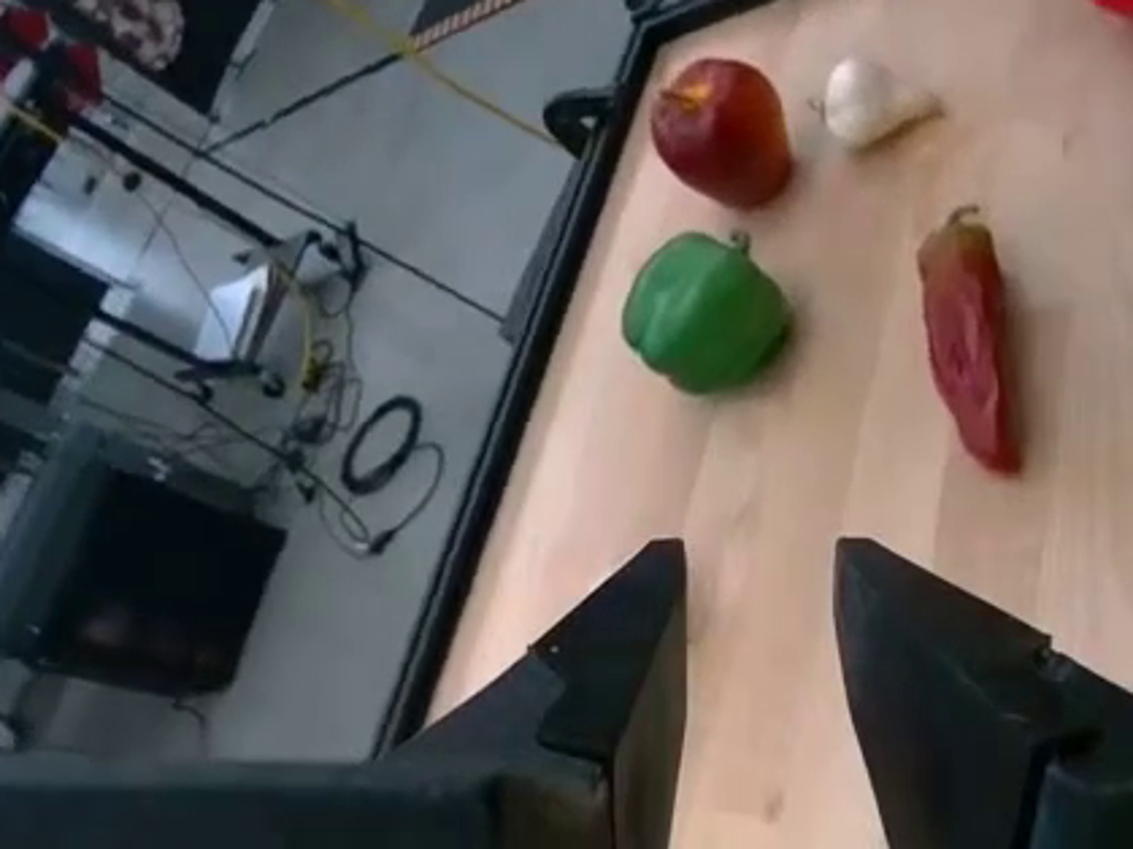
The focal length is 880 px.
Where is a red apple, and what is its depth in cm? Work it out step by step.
Position in the image: (717, 123)
Edges: (721, 60), (721, 204)
Span in pixels = 204 - 60 = 144 px
True span ≈ 8.1 cm
Distance from the camera = focal length × true span / span in pixels = 880 × 8.1 / 144 = 49.5 cm
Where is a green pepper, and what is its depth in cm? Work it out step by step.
Position in the image: (707, 306)
Edges: (651, 256), (764, 369)
Span in pixels = √((764 - 651)² + (369 - 256)²) = 160 px
True span ≈ 8.6 cm
Distance from the camera = focal length × true span / span in pixels = 880 × 8.6 / 160 = 47.3 cm
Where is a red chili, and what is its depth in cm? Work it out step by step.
Position in the image: (958, 255)
Edges: (927, 348), (1008, 339)
Span in pixels = √((1008 - 927)² + (348 - 339)²) = 81 px
True span ≈ 3.4 cm
Distance from the camera = focal length × true span / span in pixels = 880 × 3.4 / 81 = 36.9 cm
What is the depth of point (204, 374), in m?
2.96
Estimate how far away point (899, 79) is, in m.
0.50
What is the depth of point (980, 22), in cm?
50.4
